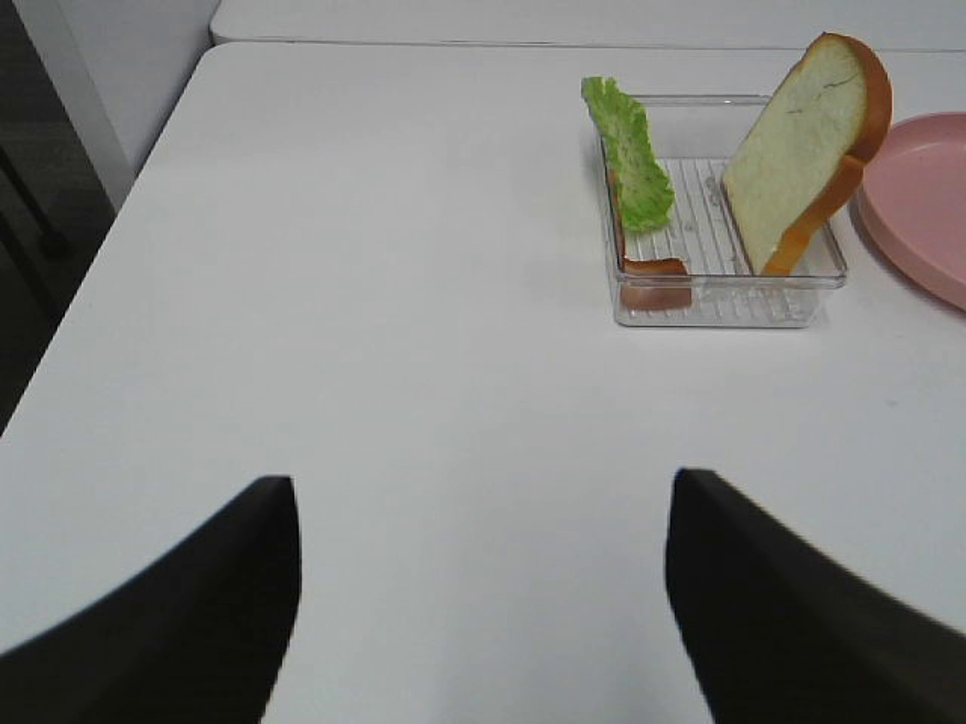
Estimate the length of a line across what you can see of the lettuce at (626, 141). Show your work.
True size ~ 10.8 cm
Edge pixels: (607, 79), (654, 229)
Size in pixels = sqrt((654 - 607)**2 + (229 - 79)**2) = 157 px
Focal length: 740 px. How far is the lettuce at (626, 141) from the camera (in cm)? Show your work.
Depth = focal length * true size / size in pixels = 740 * 10.8 / 157 = 50.9 cm
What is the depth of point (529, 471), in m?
0.405
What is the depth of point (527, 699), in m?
0.331
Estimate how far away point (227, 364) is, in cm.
45.2
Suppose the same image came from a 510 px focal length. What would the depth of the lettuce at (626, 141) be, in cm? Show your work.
Depth = focal length * true size / size in pixels = 510 * 10.8 / 157 = 35.1 cm
